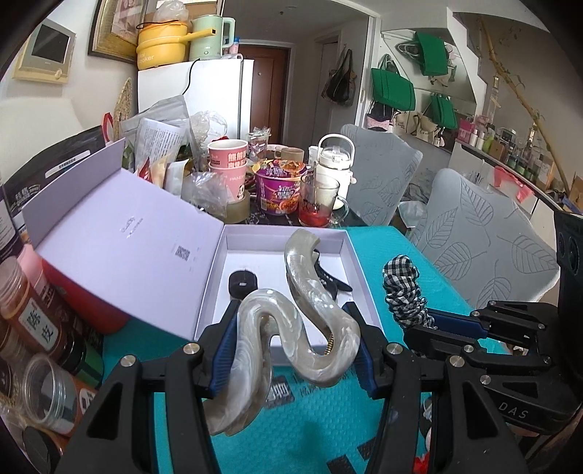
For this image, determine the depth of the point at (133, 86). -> 59.4 centimetres
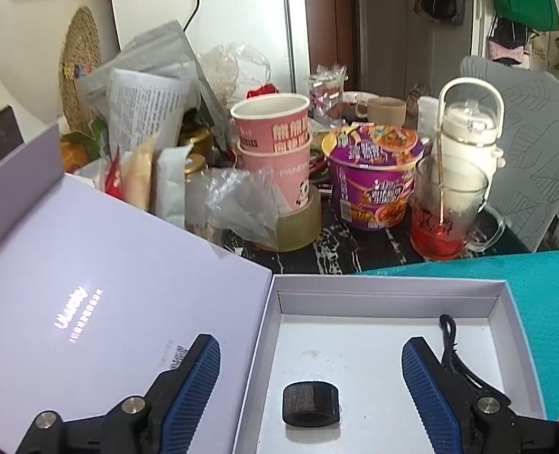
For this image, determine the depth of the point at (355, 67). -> 343.5 centimetres
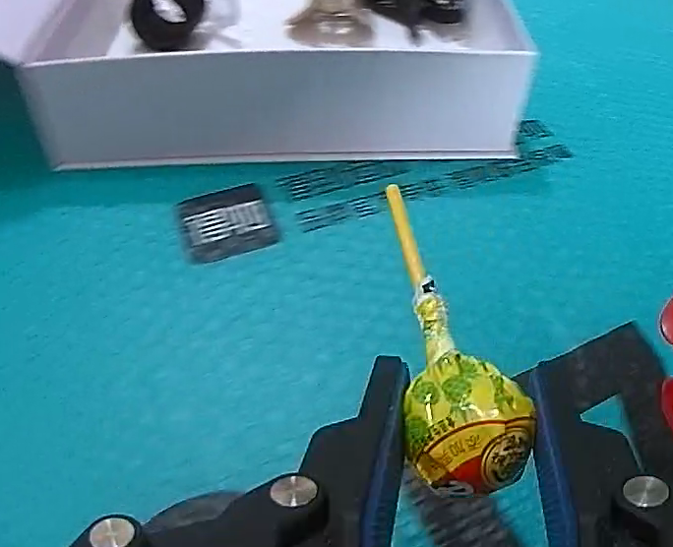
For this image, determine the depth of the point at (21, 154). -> 27.2 centimetres
